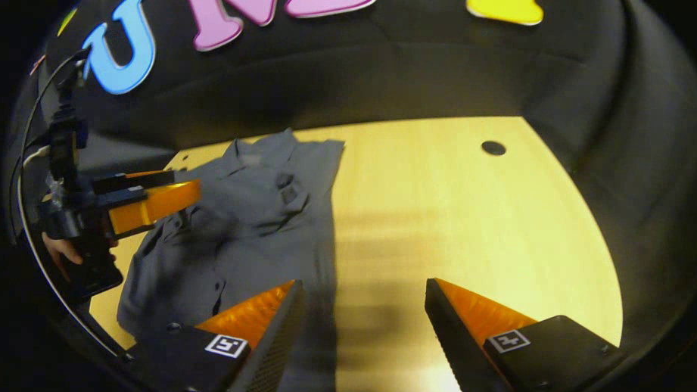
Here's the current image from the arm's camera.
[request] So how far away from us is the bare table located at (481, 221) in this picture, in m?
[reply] 0.322 meters
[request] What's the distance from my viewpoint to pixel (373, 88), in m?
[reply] 0.465 meters
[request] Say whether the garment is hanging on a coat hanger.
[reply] No, it's lying on the table.
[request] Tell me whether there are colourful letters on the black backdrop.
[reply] Yes, there are blue, pink and yellow letters along the top of the photo.
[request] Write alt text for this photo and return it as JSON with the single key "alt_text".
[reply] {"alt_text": "Wide-angle view from a gripper with orange and black fingers over a pale wooden table, with a dark grey garment lying on the left and colourful letters on a black backdrop behind."}
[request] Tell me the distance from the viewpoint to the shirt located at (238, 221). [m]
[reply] 0.398 meters
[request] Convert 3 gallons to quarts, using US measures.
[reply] Three US gallons is 12 quarts.
